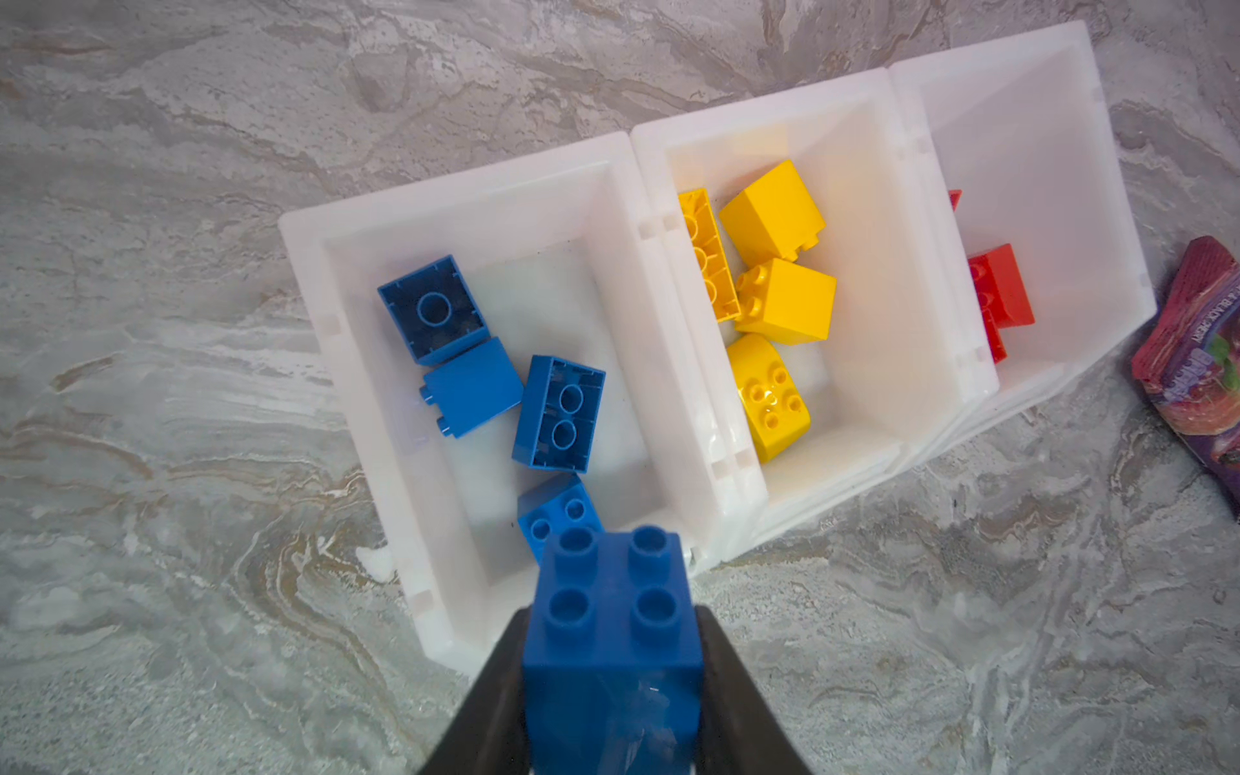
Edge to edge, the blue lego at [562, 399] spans 4 cm.
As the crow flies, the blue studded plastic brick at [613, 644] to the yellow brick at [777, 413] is 18 cm.
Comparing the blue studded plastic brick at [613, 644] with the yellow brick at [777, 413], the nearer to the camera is the blue studded plastic brick.
